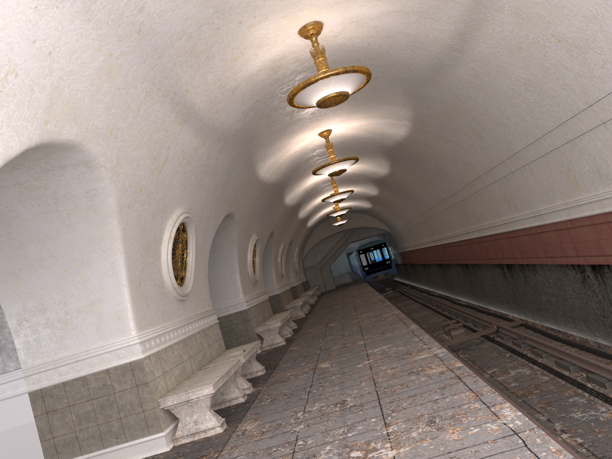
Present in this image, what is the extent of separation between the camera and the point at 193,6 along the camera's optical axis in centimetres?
455

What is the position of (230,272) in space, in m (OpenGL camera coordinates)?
(-1.63, -0.93, -11.53)

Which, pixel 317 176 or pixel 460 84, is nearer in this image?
pixel 460 84

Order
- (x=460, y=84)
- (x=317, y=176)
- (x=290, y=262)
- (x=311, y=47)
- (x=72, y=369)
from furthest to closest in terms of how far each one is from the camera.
(x=290, y=262), (x=317, y=176), (x=460, y=84), (x=311, y=47), (x=72, y=369)

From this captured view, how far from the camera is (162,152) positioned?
5.92 m

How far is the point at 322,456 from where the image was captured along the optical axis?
12.8 ft

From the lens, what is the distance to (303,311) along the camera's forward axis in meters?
18.7

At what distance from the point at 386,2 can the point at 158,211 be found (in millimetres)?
3542

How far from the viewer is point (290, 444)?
4.40m

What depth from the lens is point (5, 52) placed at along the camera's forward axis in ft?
10.4

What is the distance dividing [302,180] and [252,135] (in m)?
6.39

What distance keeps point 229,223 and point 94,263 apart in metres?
5.36

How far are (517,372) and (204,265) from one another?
5.31 meters

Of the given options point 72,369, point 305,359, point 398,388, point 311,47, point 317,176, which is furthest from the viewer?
point 317,176

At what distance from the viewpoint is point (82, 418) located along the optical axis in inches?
217

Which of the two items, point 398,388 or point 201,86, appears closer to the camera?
point 398,388

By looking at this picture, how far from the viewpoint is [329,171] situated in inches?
422

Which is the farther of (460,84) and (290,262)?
(290,262)

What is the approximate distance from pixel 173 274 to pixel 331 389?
8.11ft

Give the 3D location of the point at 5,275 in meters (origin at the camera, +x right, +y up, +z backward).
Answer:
(-3.11, -0.47, -5.47)

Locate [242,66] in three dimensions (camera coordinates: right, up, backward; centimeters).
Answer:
(-74, 190, -617)

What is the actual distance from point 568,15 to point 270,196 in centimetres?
887

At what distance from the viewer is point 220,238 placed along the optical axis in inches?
438
